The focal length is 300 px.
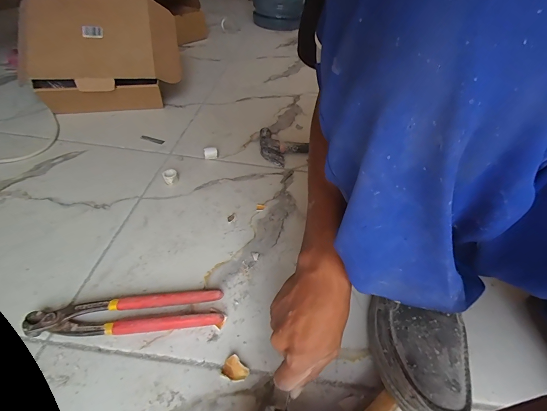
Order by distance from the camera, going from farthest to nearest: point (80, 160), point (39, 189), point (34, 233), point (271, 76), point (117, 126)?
point (271, 76), point (117, 126), point (80, 160), point (39, 189), point (34, 233)

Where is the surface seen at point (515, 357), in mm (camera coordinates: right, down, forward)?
(316, 199, 385)

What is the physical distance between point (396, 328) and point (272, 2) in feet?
4.968

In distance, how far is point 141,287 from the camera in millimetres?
403

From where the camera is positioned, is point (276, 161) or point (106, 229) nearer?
point (106, 229)

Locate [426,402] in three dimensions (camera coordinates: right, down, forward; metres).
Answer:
(0.147, 0.189, 0.283)

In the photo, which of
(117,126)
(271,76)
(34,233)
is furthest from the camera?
(271,76)

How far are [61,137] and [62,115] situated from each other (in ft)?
0.345

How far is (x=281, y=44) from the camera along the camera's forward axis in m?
1.294

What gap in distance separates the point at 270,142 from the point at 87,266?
1.360 feet

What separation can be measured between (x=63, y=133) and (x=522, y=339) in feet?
2.929

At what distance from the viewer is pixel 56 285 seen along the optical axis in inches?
15.49

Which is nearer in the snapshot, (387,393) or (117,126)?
(387,393)

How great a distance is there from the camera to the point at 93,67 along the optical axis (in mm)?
715

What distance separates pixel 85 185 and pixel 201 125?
0.963 ft

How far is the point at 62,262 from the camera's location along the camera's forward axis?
417 millimetres

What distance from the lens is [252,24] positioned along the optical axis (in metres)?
1.501

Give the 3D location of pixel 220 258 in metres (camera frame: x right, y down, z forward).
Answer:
(-0.081, 0.081, 0.449)

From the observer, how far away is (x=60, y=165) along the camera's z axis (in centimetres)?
57.6

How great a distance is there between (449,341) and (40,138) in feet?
2.657

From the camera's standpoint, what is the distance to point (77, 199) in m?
0.506

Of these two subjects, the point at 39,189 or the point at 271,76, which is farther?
the point at 271,76

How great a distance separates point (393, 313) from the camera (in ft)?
1.158
